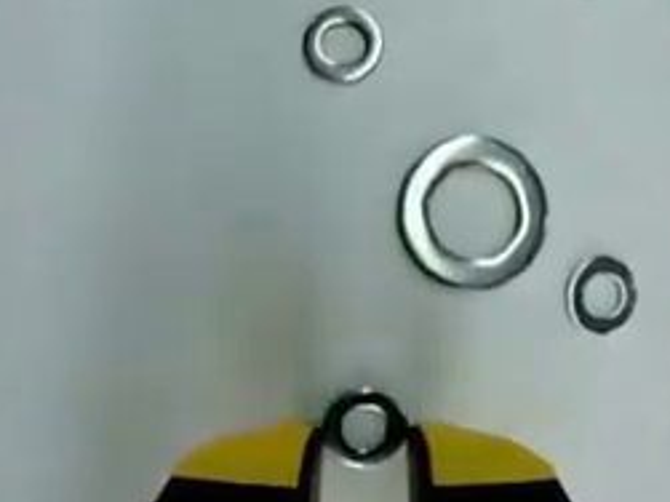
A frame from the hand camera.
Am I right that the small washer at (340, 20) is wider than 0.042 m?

no

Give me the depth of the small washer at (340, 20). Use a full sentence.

The small washer at (340, 20) appears at a camera distance of 0.14 m.

